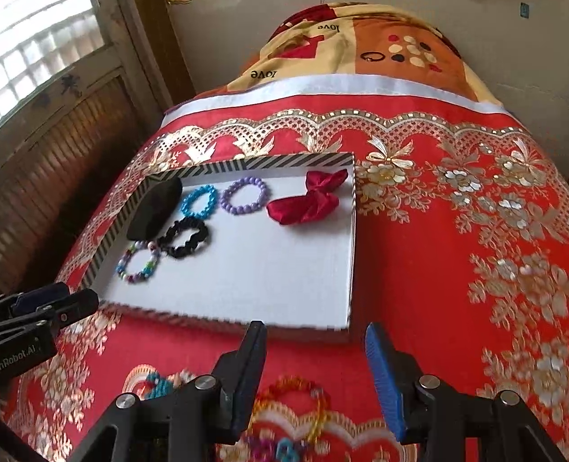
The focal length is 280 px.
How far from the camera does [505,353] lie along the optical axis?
0.163 meters

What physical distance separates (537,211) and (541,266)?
9.3cm

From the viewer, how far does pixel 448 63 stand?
16.94 inches

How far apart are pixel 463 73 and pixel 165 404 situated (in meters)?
0.667

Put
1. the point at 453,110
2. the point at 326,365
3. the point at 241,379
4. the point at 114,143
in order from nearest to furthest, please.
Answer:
1. the point at 241,379
2. the point at 326,365
3. the point at 453,110
4. the point at 114,143

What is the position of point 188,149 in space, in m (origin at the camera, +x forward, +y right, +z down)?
(0.479, -0.178, -0.153)

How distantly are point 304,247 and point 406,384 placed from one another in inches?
8.63

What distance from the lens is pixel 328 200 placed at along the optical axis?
0.272 metres

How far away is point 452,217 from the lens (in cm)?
27.2

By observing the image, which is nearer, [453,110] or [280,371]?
[280,371]

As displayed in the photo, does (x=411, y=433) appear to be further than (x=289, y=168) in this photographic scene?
No

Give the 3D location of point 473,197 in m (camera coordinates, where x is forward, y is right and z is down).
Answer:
(0.286, 0.232, -0.048)

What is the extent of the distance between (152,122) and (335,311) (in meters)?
0.794

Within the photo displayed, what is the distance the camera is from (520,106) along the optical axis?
20.72 inches

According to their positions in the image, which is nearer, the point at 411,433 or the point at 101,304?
the point at 411,433

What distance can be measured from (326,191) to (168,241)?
0.206 meters

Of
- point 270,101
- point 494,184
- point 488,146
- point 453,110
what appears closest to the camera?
point 494,184

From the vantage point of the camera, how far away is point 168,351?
0.782 ft

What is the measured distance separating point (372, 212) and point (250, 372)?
0.828ft

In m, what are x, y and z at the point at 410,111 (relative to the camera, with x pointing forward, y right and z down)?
(0.379, 0.193, -0.195)

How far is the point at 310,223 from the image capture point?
0.305 meters

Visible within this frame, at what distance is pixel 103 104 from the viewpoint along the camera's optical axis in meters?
0.552

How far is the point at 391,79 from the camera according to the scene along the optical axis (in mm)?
399
